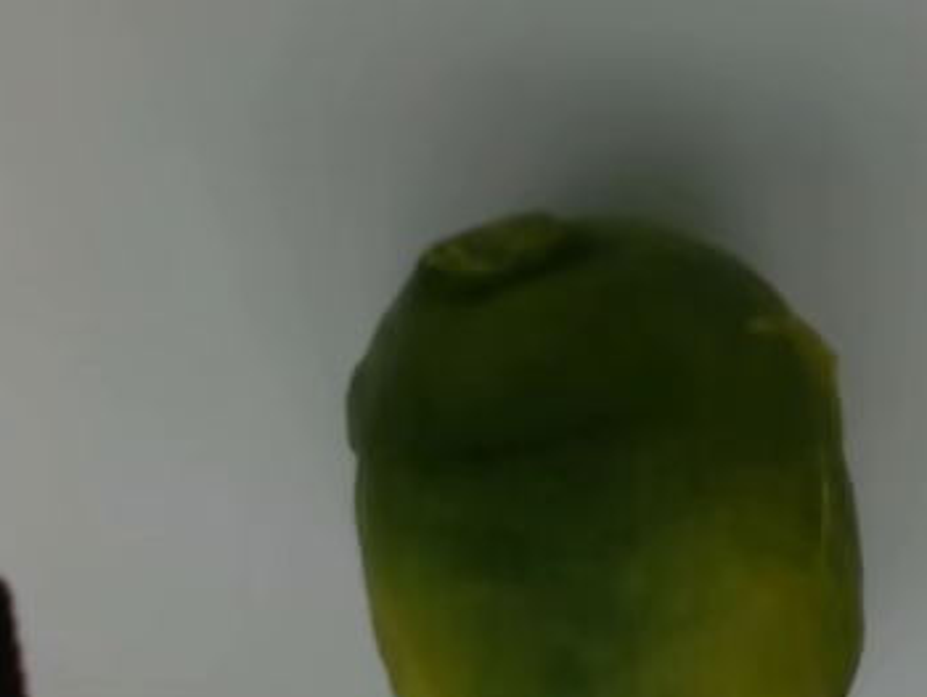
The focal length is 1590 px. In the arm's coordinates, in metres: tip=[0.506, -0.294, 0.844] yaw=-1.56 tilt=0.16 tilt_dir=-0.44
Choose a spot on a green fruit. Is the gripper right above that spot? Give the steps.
Green fruit: at (605, 507)
Where the gripper would land: (568, 385)
Offset right in the picture ≈ 0.003 m
Offset up in the picture ≈ -0.012 m
Picture right, in the arm's axes = (cos(yaw), sin(yaw)) = (cos(-1.56), sin(-1.56)) = (0.011, -1.000)
Picture up, in the arm's axes = (-sin(yaw), cos(yaw)) = (1.000, 0.011)
Move = offset right * picture right + offset up * picture up = 0.003 * (0.011, -1.000) + (-0.012) * (1.000, 0.011) = (-0.012, -0.003) m
Target = tip + move = (0.506, -0.294) + (-0.012, -0.003) = (0.494, -0.297) m
Length of the move = sqrt((-0.012)^2 + (-0.003)^2) = 0.012 m
Lined up (within 0.02 m)? 0.012 < 0.02, so yes
